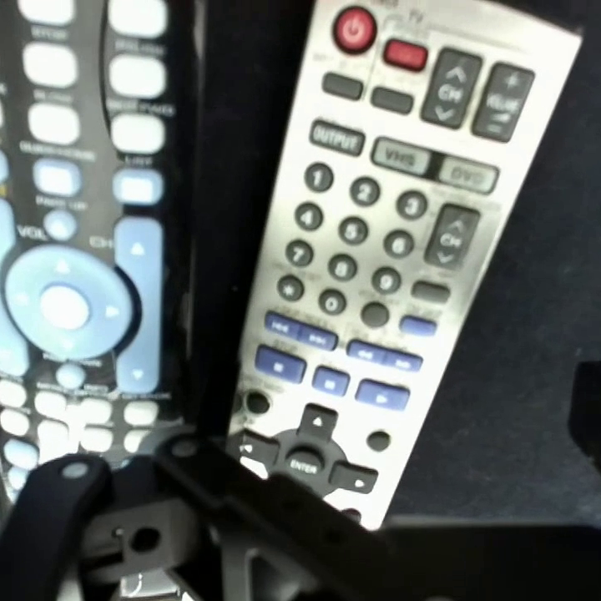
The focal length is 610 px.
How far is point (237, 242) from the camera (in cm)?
14.4
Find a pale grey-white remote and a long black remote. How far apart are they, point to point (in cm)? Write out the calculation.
Pale grey-white remote: pixel (435, 73), depth ≈ 11.6 cm
Long black remote: pixel (68, 72), depth ≈ 10.1 cm
Offset across the image ≈ 6.4 cm
Depth offset = 11.6 - 10.1 = 1.5 cm
Straight-line distance = √(offset across the image² + depth offset²) = √(6.4² + 1.5²) = 6.6 cm
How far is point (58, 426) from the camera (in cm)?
13.7
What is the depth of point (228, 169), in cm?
13.5
